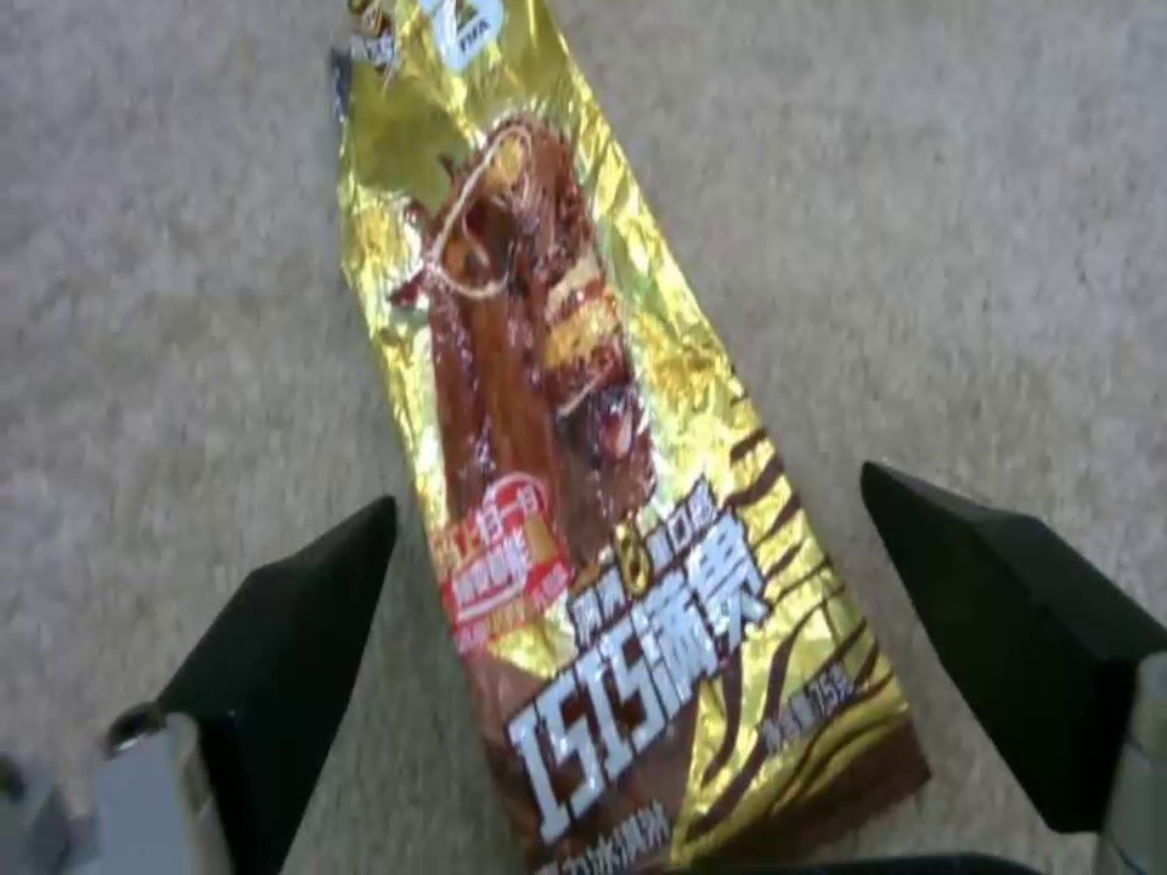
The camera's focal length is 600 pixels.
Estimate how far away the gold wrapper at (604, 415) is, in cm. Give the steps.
Real size ≈ 6.8 cm
Opposite edges: (417, 489), (732, 366)
Apparent size = √((732 - 417)² + (489 - 366)²) = 338 px
Distance = focal length × real size / apparent size = 600 × 6.8 / 338 = 12.1 cm
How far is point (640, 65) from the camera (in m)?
0.17
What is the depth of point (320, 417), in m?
0.14
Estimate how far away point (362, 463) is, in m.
0.13
